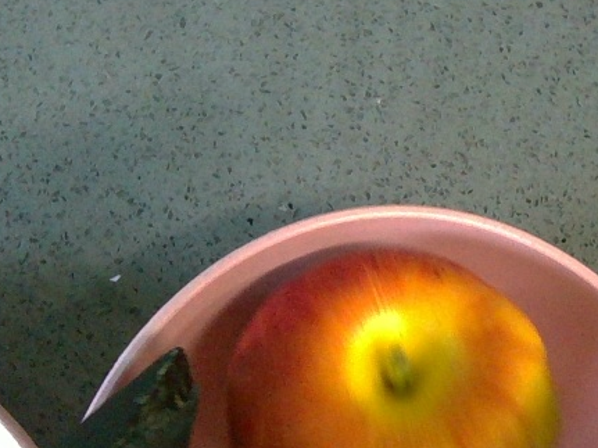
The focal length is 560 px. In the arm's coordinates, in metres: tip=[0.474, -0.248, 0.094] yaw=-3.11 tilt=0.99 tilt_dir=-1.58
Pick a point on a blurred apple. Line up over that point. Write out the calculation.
Blurred apple: pixel (390, 414)
Spot straight below the gripper: (410, 356)
Gap right in the picture ≈ -0.003 m
Gap up in the picture ≈ -0.011 m
Picture right, in the arm's axes = (cos(yaw), sin(yaw)) = (cos(-3.11), sin(-3.11)) = (-1.000, -0.032)
Picture up, in the arm's axes = (-sin(yaw), cos(yaw)) = (0.032, -1.000)
Move = gap right * picture right + gap up * picture up = -0.003 * (-1.000, -0.032) + (-0.011) * (0.032, -1.000) = (0.003, 0.011) m
Target = tip + move = (0.474, -0.248) + (0.003, 0.011) = (0.477, -0.237) m
Distance to move = sqrt(0.003^2 + 0.011^2) = 0.011 m
Lined up before moving (within 0.02 m)? 0.011 < 0.02, so yes
